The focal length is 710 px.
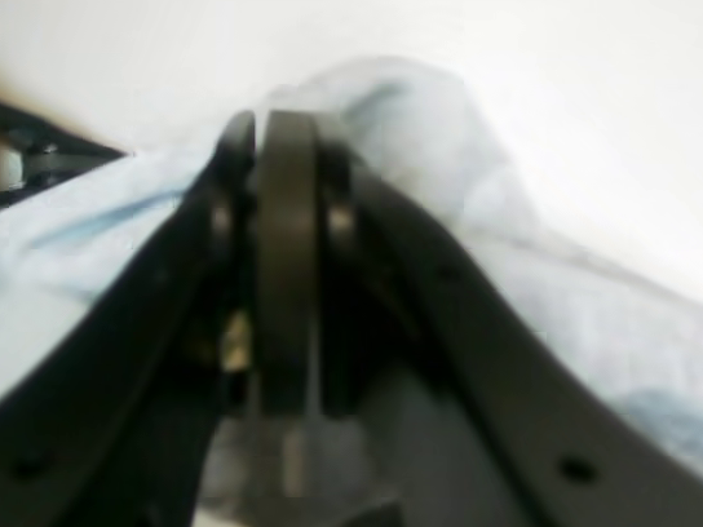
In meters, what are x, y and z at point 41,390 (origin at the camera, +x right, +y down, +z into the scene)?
(-0.029, 0.012, 0.065)

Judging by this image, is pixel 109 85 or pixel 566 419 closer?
pixel 566 419

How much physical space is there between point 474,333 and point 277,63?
0.23 metres

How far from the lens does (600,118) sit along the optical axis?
0.24 m

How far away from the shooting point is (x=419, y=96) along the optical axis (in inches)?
9.94

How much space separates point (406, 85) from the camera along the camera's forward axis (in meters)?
0.26

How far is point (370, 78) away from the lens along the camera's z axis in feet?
0.86

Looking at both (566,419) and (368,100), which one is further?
(368,100)

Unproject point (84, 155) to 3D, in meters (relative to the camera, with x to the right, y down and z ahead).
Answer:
(-0.110, -0.044, 0.283)

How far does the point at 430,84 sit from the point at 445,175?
0.04 metres

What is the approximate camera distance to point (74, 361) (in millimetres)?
69

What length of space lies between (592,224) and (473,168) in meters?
0.04

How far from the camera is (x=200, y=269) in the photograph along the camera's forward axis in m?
0.08

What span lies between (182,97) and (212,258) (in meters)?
0.22

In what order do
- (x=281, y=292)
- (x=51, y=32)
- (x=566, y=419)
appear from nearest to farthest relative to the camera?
(x=566, y=419) < (x=281, y=292) < (x=51, y=32)

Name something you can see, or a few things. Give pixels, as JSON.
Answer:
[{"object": "bunched cloth", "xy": [636, 335]}]

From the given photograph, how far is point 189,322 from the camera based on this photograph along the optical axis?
3.14 inches

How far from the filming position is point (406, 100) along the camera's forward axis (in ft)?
0.83
